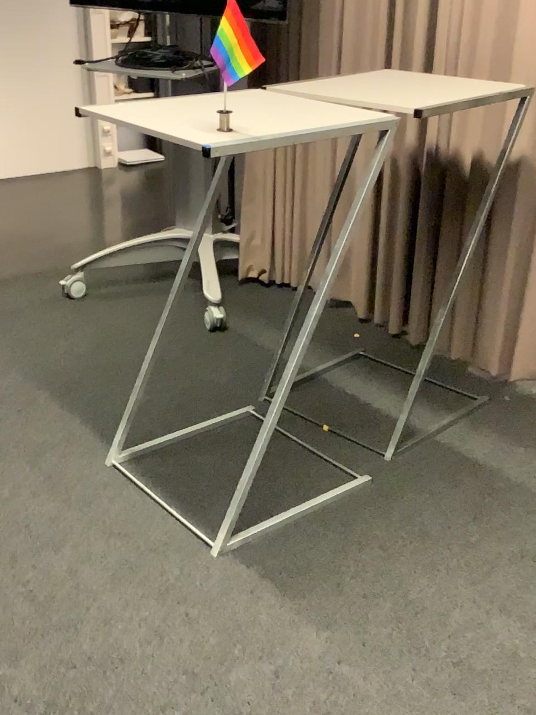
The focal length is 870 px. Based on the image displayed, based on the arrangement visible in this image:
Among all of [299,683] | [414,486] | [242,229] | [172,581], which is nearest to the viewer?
[299,683]

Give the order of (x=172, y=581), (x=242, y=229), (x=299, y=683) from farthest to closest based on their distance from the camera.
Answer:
(x=242, y=229), (x=172, y=581), (x=299, y=683)

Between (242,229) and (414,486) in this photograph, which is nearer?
(414,486)

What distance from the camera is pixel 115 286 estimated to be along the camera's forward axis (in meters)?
4.20

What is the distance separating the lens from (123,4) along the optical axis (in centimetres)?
367

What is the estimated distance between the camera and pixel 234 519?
97.4 inches

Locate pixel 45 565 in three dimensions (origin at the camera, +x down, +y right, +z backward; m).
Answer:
(0.55, -0.59, -2.29)

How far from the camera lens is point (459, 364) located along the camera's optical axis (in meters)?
3.37

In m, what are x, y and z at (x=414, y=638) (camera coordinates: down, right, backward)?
(0.67, 0.35, -2.07)

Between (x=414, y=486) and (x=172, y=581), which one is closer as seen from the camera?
(x=172, y=581)

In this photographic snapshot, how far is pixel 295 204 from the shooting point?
3981 mm

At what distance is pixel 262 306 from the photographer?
4065 millimetres

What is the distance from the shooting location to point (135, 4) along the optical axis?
3.68 meters

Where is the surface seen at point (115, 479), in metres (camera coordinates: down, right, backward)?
(0.37, -0.47, -2.68)

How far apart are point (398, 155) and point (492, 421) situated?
1072mm

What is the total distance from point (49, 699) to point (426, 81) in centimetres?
208

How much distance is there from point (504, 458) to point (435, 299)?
0.57m

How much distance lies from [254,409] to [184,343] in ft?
2.70

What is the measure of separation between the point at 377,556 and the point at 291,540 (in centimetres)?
24

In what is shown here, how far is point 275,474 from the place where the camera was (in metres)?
2.70

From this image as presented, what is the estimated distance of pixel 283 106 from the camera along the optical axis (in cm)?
239

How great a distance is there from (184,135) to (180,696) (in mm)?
1266
